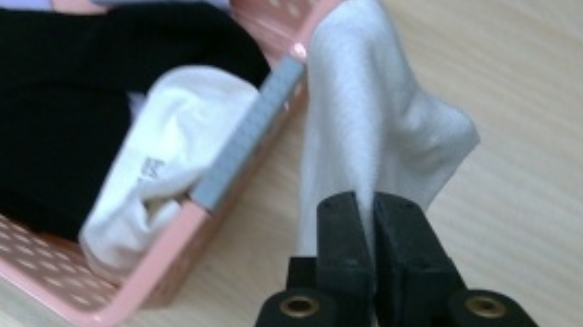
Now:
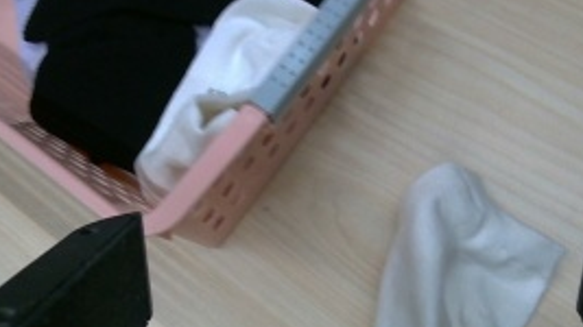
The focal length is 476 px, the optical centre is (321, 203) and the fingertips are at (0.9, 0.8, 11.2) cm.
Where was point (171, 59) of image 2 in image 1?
[107, 129]
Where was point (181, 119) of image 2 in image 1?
[125, 211]
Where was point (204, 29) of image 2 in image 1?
[138, 96]
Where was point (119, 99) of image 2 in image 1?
[57, 172]
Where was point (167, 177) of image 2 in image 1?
[115, 258]
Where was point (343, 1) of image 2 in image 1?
[276, 90]
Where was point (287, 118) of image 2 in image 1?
[224, 201]
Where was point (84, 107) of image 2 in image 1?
[22, 183]
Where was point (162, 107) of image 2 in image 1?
[102, 179]
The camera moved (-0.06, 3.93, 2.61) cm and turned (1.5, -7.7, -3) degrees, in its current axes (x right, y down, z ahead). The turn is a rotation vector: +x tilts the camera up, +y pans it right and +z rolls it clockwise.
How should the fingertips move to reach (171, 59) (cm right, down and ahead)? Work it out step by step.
In image 1: (107, 129)
Lens distortion: small
With the camera's turn undone = (107, 129) rotated by (-1.5, 7.7, 3) degrees = (184, 136)
Parallax in y = 136 - 59 = 77 px
Pixels from centre = 136 - 203 = -67 px
Depth = (focal length * move down - pixels from centre * move ahead) / parallax = (476 * 3.93 - (-67) * 2.61) / 77 = (1870.68 - (-174.87)) / 77 = 2045.55 / 77 = 26.6 cm
Right of the camera = (x - centre x) * depth / focal length = (171 - 321) * 26.6 / 476 = -8.4 cm
Down from the camera = (y - centre y) * depth / focal length = (59 - 203) * 26.6 / 476 = -8.0 cm
From the fingertips = (right, down, depth) - fingertips = (-8.4, -8.0, 26.6) - (0.9, 0.8, 11.2) = (-9.3, -8.8, 15.4) cm
Between the fingers? no
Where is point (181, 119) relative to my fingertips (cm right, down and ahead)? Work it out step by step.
In image 1: (125, 211)
Lens distortion: small
With the camera's turn undone = (125, 211) rotated by (-1.5, 7.7, 3) degrees = (196, 215)
Parallax in y = 215 - 119 = 96 px
Pixels from centre = 215 - 203 = 12 px
Depth = (focal length * move down - pixels from centre * move ahead) / parallax = (476 * 3.93 - 12 * 2.61) / 96 = (1870.68 - 31.32) / 96 = 1839.36 / 96 = 19.2 cm
Right of the camera = (x - centre x) * depth / focal length = (181 - 321) * 19.2 / 476 = -5.6 cm
Down from the camera = (y - centre y) * depth / focal length = (119 - 203) * 19.2 / 476 = -3.4 cm
From the fingertips = (right, down, depth) - fingertips = (-5.6, -3.4, 19.2) - (0.9, 0.8, 11.2) = (-6.5, -4.2, 8.0) cm
Between the fingers? no
